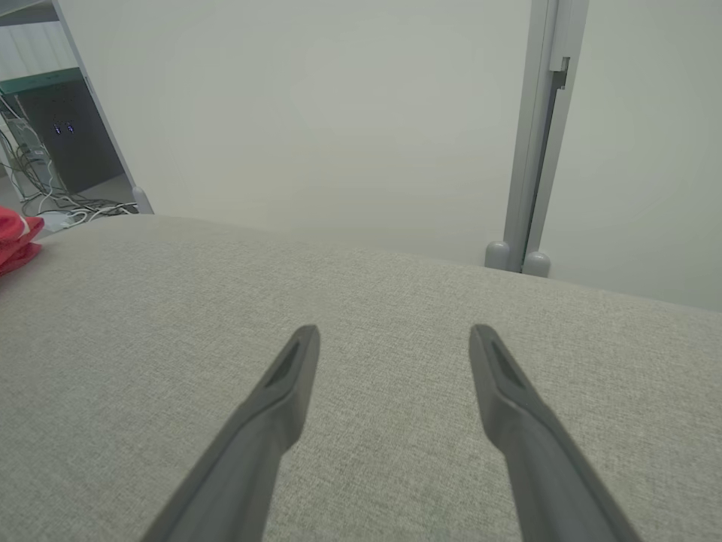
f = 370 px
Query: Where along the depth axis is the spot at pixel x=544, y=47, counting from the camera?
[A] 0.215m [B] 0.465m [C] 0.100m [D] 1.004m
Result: [B]
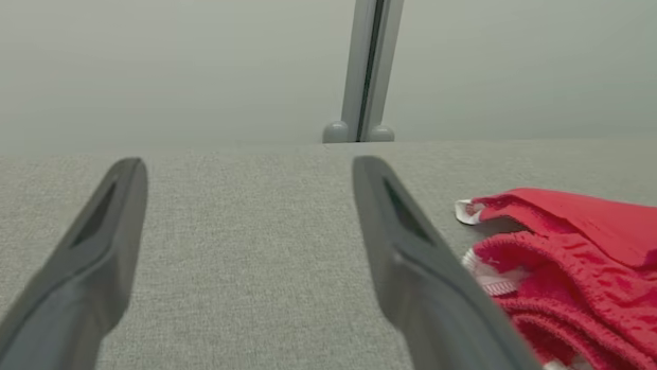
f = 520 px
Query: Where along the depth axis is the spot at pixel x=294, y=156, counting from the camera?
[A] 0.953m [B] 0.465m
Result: [B]
